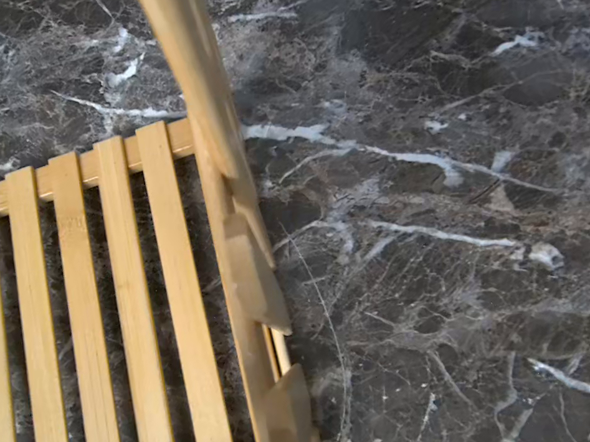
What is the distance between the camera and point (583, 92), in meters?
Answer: approximately 0.280 m
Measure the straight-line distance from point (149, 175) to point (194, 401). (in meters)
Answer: approximately 0.125 m
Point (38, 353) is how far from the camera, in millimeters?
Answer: approximately 219 mm
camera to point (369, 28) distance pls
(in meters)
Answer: approximately 0.296 m
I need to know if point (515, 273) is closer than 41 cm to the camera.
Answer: yes
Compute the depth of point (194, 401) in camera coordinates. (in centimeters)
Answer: approximately 21.4 cm
